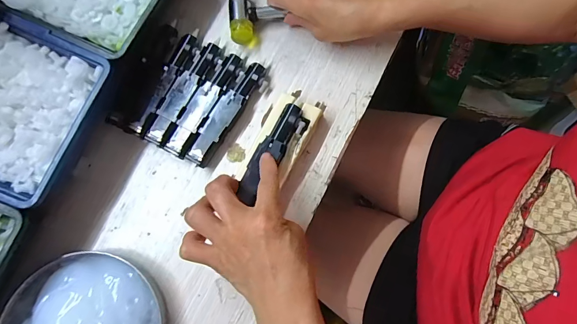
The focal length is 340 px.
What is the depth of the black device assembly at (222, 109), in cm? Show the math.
Edges: (261, 65), (190, 161)
Physical size: about 12.4 cm
Size in pixels = sqrt((261 - 190)^2 + (161 - 65)^2) = 119 px
Distance = focal length * physical size / size in pixels = 340 * 12.4 / 119 = 35.4 cm
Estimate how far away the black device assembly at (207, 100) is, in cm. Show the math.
Edges: (234, 54), (170, 153)
Physical size: about 12.2 cm
Size in pixels = sqrt((234 - 170)^2 + (153 - 54)^2) = 118 px
Distance = focal length * physical size / size in pixels = 340 * 12.2 / 118 = 35.2 cm
